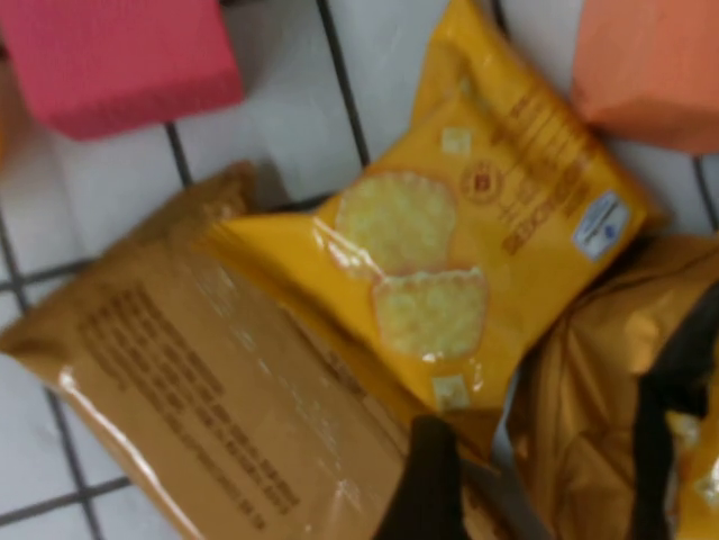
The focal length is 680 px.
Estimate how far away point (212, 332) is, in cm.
14.0
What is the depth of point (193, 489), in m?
0.139
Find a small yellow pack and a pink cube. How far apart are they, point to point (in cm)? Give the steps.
Small yellow pack: at (438, 267), depth ≈ 12.8 cm
Pink cube: at (106, 66), depth ≈ 11.5 cm
Difference in the image plane ≈ 6.6 cm
Depth difference = 12.8 − 11.5 = 1.3 cm
Straight-line distance = √(difference in the image plane² + depth difference²) = √(6.6² + 1.3²) = 6.7 cm
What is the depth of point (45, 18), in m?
0.113
